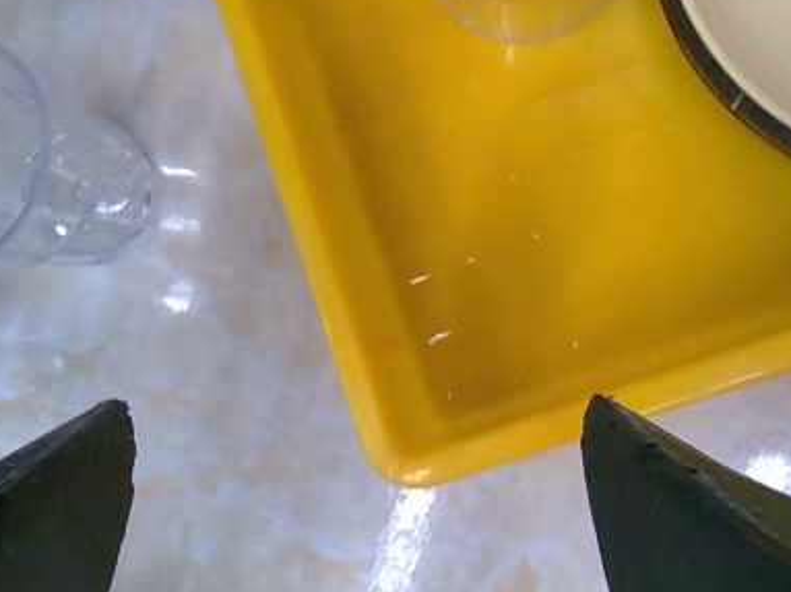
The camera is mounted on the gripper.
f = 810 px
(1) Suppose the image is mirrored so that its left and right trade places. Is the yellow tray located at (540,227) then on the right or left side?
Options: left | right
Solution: left
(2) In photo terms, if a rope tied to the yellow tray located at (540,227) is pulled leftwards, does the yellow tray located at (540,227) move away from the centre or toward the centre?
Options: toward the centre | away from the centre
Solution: toward the centre
